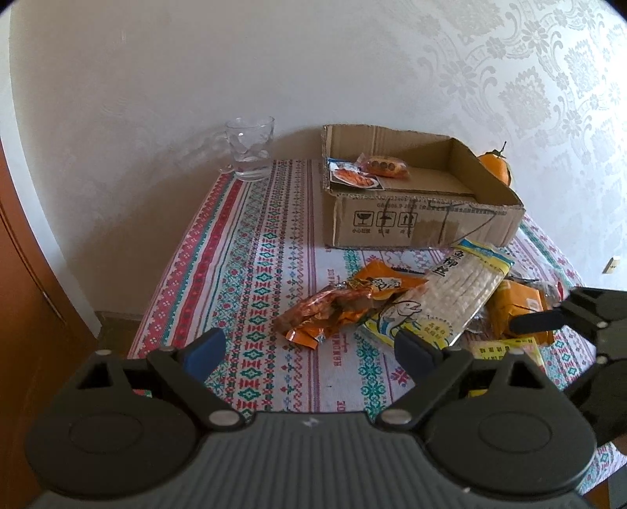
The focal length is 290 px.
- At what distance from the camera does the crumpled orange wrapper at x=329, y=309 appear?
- The crumpled orange wrapper at x=329, y=309 sits 0.237 m from the camera.
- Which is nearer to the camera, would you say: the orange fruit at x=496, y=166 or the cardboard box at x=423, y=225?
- Between the cardboard box at x=423, y=225 and the orange fruit at x=496, y=166, the nearer to the camera turns out to be the cardboard box.
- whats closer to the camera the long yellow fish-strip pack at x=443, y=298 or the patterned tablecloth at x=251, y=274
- For the long yellow fish-strip pack at x=443, y=298 versus the patterned tablecloth at x=251, y=274, closer to the camera is the long yellow fish-strip pack.
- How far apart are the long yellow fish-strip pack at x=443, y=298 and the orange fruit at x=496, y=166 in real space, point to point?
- A string stretched from the long yellow fish-strip pack at x=443, y=298 to the orange fruit at x=496, y=166 would measure 0.351 m.
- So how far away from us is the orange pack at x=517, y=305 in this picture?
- From the viewpoint of this photo, the orange pack at x=517, y=305 is 0.217 m away.
